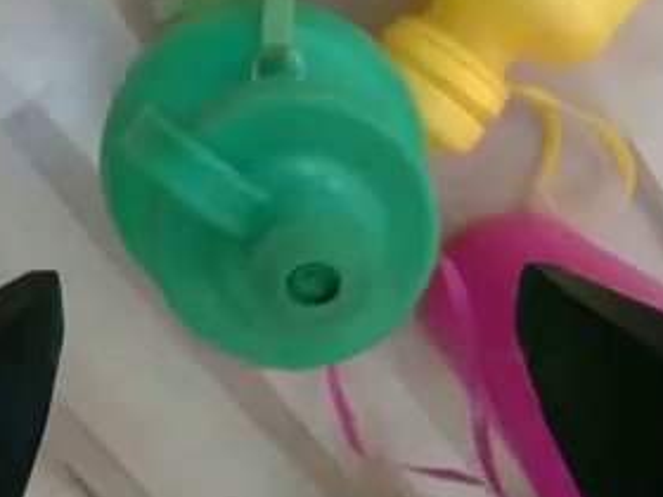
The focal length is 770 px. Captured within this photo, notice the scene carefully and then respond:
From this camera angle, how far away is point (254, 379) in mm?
324

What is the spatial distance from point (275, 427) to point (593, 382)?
25.0 centimetres

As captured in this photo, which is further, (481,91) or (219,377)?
(219,377)

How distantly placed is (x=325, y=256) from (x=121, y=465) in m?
0.255

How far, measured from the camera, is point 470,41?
9.61 inches

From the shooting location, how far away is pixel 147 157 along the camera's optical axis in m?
0.113

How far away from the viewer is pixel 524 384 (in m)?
0.233

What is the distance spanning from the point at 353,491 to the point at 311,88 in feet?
0.859

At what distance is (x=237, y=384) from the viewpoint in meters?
0.323

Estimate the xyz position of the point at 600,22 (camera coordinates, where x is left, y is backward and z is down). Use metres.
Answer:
(-0.079, -0.235, -0.067)

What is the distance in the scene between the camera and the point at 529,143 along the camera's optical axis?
31.3cm

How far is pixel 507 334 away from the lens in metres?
0.248

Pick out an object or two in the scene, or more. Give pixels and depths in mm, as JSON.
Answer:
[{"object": "upright green bottle", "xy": [264, 197], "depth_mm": 110}]

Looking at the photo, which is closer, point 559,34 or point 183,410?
point 559,34

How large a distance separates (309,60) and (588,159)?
0.652 ft

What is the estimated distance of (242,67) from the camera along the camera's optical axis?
14.8cm

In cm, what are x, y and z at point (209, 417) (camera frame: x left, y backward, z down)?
(5.2, -32.5, 7.0)

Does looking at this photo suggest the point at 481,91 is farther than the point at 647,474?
Yes
